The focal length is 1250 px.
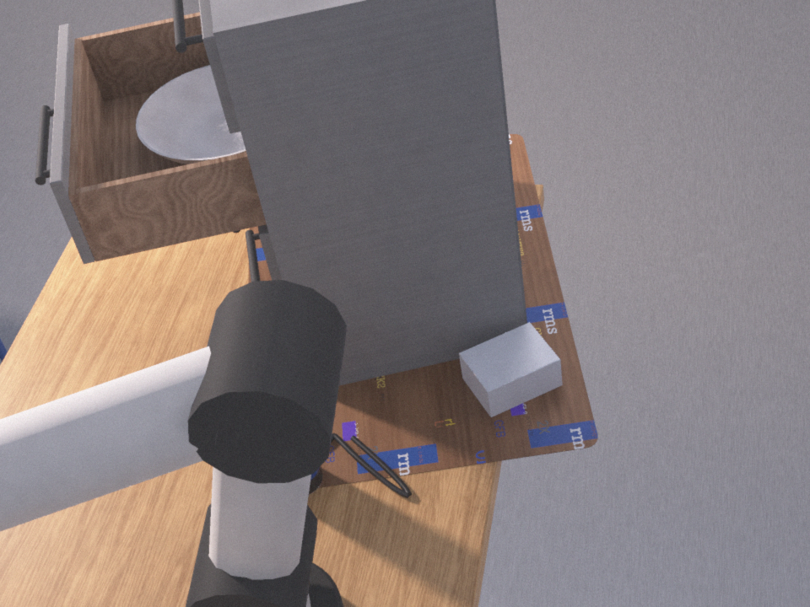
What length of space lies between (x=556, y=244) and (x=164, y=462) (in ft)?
6.594

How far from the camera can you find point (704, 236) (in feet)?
9.202

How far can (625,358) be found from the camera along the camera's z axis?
2.571 m

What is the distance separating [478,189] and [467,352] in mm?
203

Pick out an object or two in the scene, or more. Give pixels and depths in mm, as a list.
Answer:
- box [510, 369]: 1361 mm

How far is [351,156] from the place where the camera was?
122.7 centimetres

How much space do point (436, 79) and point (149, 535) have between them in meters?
0.564

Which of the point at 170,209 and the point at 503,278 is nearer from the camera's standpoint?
the point at 170,209

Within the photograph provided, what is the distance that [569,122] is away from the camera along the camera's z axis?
3.182 m

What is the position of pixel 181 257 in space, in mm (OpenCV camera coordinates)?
(-294, -61, 1647)

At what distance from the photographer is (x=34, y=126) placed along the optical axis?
3514 millimetres

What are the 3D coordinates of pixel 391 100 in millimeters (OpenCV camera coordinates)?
(-13, -194, 1192)

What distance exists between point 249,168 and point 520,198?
1.664ft

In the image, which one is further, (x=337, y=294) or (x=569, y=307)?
(x=569, y=307)

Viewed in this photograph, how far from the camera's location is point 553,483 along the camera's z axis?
236.6 cm

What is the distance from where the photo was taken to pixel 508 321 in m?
1.417

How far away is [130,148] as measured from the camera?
4.624 feet

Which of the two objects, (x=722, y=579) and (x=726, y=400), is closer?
(x=722, y=579)
